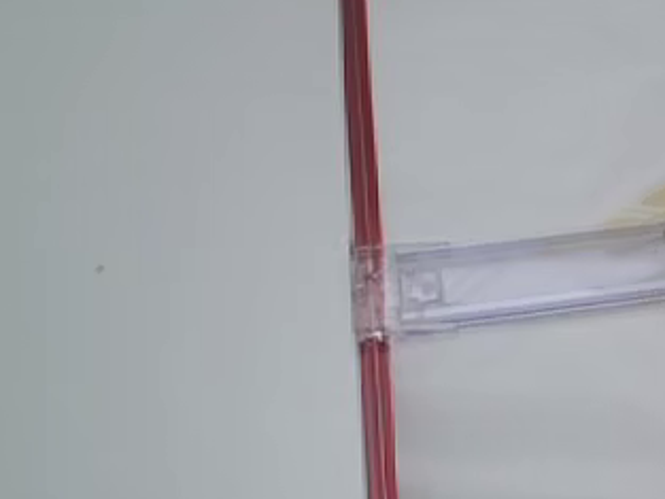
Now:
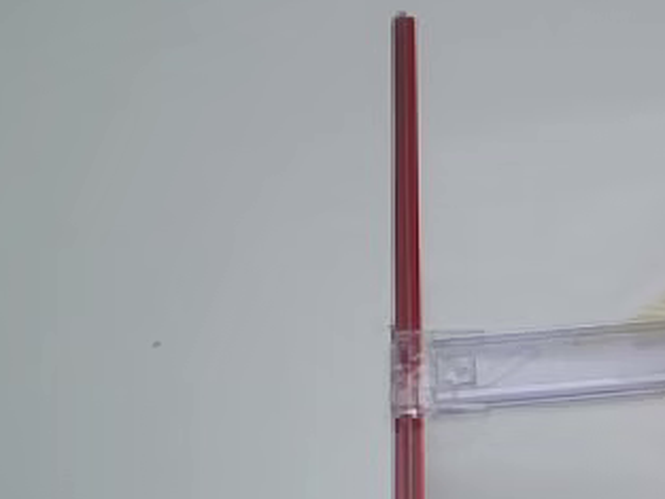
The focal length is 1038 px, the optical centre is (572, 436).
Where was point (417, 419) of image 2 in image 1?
[383, 342]
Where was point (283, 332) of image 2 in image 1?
[235, 251]
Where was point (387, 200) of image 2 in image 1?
[338, 100]
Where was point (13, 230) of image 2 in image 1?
out of view
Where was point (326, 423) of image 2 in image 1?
[286, 350]
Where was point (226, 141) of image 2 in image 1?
[159, 38]
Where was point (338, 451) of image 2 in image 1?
[301, 379]
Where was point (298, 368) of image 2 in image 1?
[253, 290]
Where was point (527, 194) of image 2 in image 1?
[490, 87]
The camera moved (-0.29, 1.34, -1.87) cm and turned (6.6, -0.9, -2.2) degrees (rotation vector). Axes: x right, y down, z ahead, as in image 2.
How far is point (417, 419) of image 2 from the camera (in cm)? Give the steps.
Match in image 1: (383, 342)
Lens distortion: small
Corrected for the turn = (383, 342) rotated by (-6.6, 0.9, 2.2) degrees = (402, 455)
Shift in y = 455 - 419 = 36 px
Pixels from centre = 455 - 436 = 19 px
Depth = (focal length * move down - pixels from centre * move ahead) / shift = (1038 * 1.34 - 19 * (-1.87)) / 36 = (1390.92 - (-35.53)) / 36 = 1426.45 / 36 = 39.6 cm
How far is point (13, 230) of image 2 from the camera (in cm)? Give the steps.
Match in image 1: out of view, so can't triangulate
Depth by eye ≈ 45.4 cm
